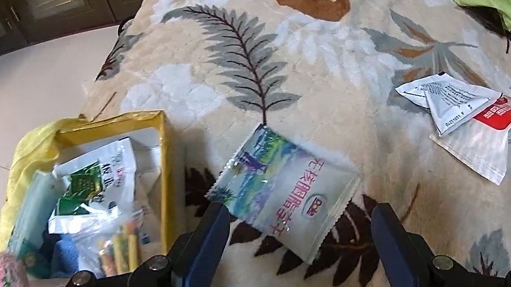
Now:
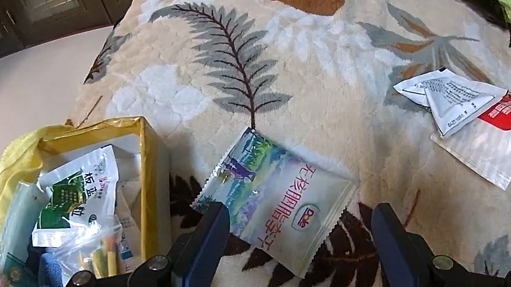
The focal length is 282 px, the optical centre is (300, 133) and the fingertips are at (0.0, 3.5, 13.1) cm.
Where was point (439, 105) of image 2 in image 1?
[437, 106]
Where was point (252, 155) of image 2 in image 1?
[264, 149]
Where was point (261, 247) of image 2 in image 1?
[272, 235]
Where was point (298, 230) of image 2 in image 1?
[308, 218]
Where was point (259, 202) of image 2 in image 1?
[271, 192]
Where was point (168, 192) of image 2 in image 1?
[183, 183]
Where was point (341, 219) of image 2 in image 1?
[346, 209]
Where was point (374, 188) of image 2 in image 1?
[377, 181]
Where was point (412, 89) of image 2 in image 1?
[413, 92]
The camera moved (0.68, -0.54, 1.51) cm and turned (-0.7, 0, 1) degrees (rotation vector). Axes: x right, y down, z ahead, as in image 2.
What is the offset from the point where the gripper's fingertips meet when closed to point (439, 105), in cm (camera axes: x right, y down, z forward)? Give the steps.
In image 1: (437, 106)
Lens distortion: too large to triangulate
Estimated depth ≈ 19.5 cm
Right of the camera ≈ 10.5 cm
Down from the camera ≈ -2.2 cm
From the fingertips = (right, down, depth) - fingertips = (10.5, -2.2, 19.5) - (0.0, 3.5, 13.1) = (10.5, -5.7, 6.4) cm
Between the fingers? no
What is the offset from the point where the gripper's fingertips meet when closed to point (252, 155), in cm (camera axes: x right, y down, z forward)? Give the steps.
In image 1: (264, 149)
Lens distortion: too large to triangulate
Estimated depth ≈ 18.7 cm
Right of the camera = (x - centre x) × depth / focal length = (252 - 300) × 18.7 / 282 = -3.2 cm
Down from the camera = (y - centre y) × depth / focal length = (155 - 133) × 18.7 / 282 = 1.5 cm
From the fingertips = (right, down, depth) - fingertips = (-3.2, 1.5, 18.7) - (0.0, 3.5, 13.1) = (-3.2, -2.0, 5.6) cm
Between the fingers? no
